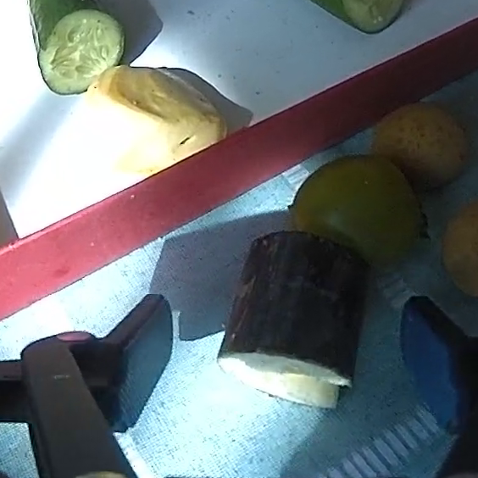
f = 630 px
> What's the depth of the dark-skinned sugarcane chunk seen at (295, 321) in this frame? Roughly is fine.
Close to 14 cm.
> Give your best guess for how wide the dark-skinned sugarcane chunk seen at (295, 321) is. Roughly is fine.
Something like 3 cm.
